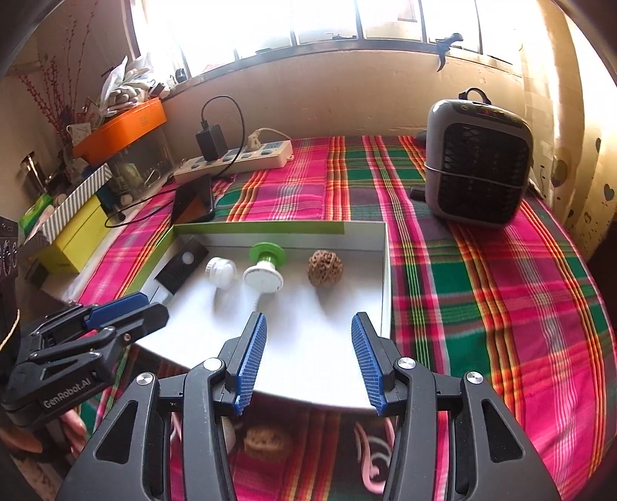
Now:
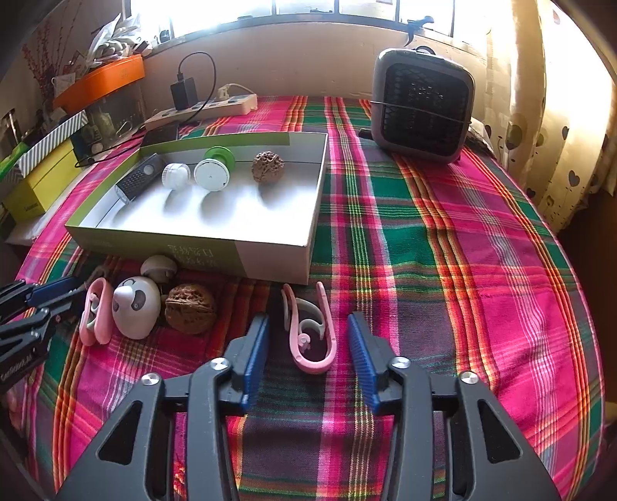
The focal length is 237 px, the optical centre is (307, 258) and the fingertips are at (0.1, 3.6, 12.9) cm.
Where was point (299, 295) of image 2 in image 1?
[369, 431]
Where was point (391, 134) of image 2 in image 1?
[448, 205]
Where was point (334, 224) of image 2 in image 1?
[399, 341]
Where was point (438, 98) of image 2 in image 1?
[497, 161]
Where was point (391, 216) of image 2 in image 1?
[453, 321]
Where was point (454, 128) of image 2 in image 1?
[513, 195]
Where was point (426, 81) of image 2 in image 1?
[485, 143]
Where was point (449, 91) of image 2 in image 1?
[509, 153]
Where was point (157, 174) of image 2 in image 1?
[198, 262]
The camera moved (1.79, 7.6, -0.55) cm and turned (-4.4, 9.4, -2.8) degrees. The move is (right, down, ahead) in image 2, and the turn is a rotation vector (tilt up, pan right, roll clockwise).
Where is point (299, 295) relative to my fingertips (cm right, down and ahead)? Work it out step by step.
Same point in image 1: (369, 431)
Lens distortion: too large to triangulate
Depth: about 13.8 cm
Right of the camera = (x - centre x) * depth / focal length = (299 - 307) * 13.8 / 237 = -0.5 cm
Down from the camera = (y - centre y) * depth / focal length = (295 - 258) * 13.8 / 237 = 2.2 cm
Offset = (right, down, depth) - fingertips = (-0.5, 2.2, 13.8) - (0.1, 3.6, 12.9) = (-0.6, -1.4, 0.9) cm
Is that point where the fingertips would close? maybe
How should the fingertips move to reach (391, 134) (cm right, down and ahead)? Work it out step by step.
Same point in image 1: (448, 205)
Lens distortion: too large to triangulate
Depth: about 23.1 cm
Right of the camera: about 9.6 cm
Down from the camera: about -14.1 cm
Offset = (right, down, depth) - fingertips = (9.6, -14.1, 23.1) - (0.1, 3.6, 12.9) = (9.5, -17.7, 10.2) cm
Is that point where the fingertips would close? no
